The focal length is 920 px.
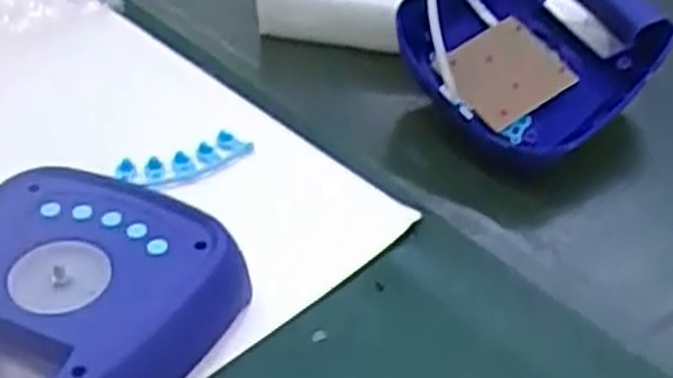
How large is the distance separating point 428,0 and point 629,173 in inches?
7.60

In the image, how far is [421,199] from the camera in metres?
0.622

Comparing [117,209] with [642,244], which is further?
[642,244]

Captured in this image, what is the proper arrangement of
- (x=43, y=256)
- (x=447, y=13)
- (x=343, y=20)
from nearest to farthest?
(x=43, y=256)
(x=447, y=13)
(x=343, y=20)

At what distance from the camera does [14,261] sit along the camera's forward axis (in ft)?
1.682

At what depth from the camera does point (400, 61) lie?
70.3cm

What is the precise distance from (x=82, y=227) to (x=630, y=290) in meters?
0.331

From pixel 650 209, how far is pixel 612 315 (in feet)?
0.388

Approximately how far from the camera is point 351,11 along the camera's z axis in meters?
0.780

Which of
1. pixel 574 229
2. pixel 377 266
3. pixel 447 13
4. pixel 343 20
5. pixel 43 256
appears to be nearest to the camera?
pixel 43 256

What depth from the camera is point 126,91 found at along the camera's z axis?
79.0 centimetres

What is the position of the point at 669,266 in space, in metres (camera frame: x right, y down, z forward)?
(0.216, 0.051, 0.590)

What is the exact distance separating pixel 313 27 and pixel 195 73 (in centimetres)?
12.0

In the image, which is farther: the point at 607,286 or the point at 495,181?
the point at 495,181

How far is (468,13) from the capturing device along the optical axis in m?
0.708

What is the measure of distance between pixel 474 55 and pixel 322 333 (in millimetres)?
258

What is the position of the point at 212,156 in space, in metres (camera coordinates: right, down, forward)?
(-0.085, -0.023, 0.644)

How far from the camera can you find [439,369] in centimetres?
51.8

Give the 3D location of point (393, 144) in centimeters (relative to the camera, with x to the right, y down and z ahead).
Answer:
(4.2, -3.3, 68.6)

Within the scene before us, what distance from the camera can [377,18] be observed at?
813 millimetres

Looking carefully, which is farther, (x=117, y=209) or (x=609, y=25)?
(x=609, y=25)

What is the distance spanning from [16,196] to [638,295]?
382mm

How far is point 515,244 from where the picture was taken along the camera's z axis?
1.965ft
